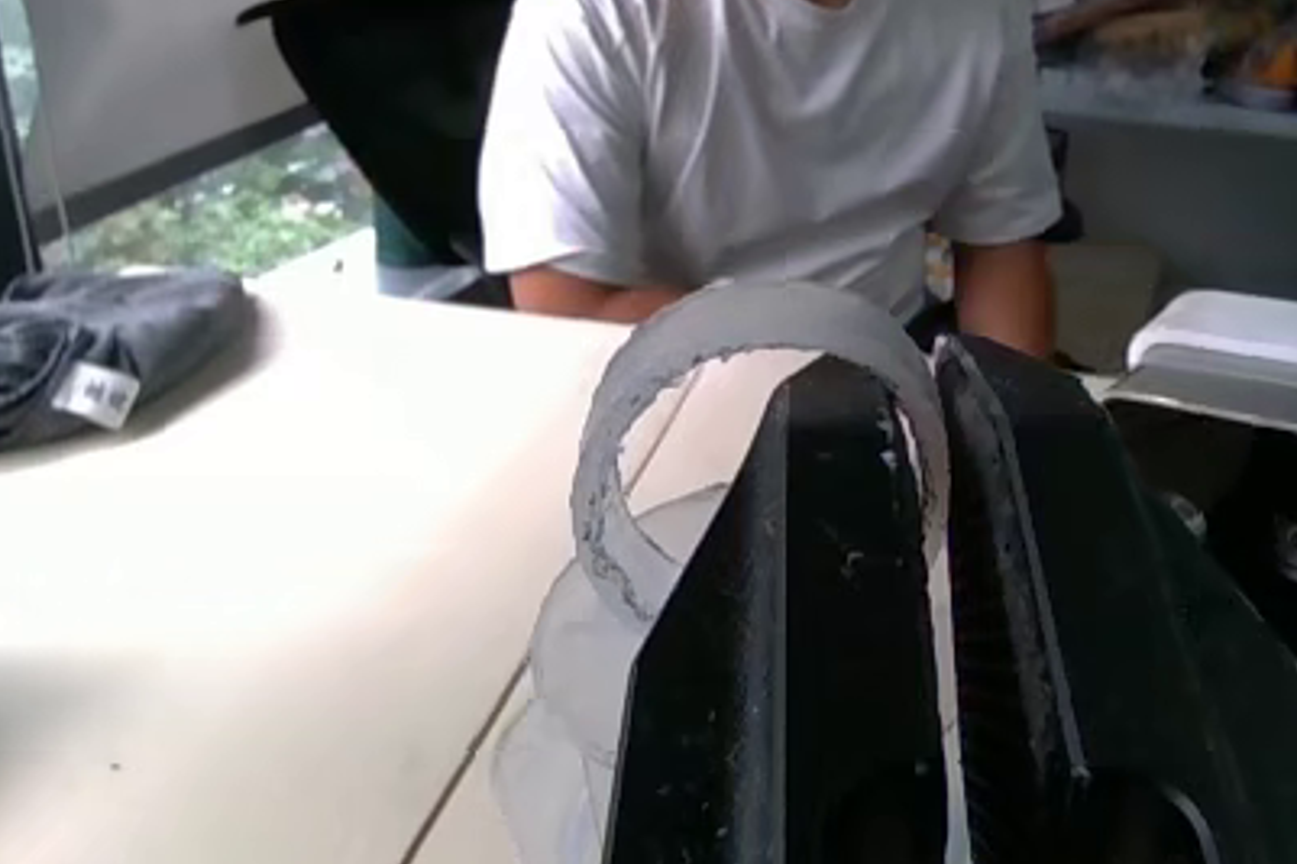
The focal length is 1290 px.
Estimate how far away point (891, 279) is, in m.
1.121
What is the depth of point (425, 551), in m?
0.526
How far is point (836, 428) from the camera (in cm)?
8.2
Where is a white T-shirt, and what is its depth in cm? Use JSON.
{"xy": [703, 124], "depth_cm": 98.6}
